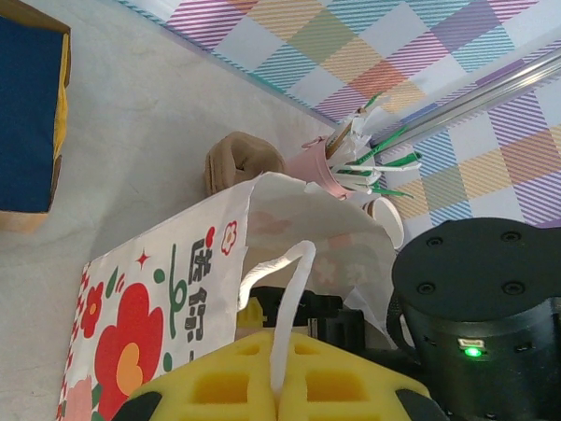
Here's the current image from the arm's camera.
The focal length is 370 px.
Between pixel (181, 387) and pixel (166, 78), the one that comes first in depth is pixel (181, 387).
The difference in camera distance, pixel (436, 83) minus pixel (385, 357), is 583 millimetres.
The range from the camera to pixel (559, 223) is 679 millimetres.
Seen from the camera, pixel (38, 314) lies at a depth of 321 millimetres.
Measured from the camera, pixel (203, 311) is 168 millimetres away.
